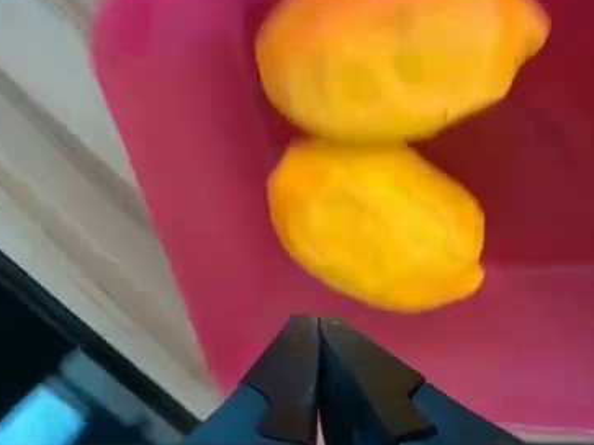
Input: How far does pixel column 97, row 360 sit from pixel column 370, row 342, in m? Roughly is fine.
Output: Roughly 0.25 meters.
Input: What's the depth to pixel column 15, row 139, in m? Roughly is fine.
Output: Close to 0.23 meters.
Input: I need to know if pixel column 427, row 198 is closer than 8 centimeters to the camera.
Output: No
